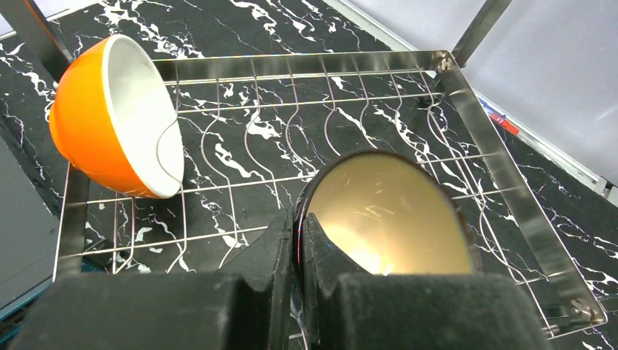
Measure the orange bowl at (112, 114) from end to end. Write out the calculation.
True span ≈ 9.5 cm
Opposite edges: (80, 55), (151, 197)
Apparent span = √((151 - 80)² + (197 - 55)²) = 159 px
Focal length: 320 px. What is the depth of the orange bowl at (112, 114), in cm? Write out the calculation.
Distance from the camera = focal length · true span / apparent span = 320 · 9.5 / 159 = 19.1 cm
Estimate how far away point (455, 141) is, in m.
0.38
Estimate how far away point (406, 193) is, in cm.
17.4
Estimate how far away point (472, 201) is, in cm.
34.7
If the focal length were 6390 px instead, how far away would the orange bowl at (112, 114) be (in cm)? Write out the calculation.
Distance from the camera = focal length · true span / apparent span = 6390 · 9.5 / 159 = 381.8 cm
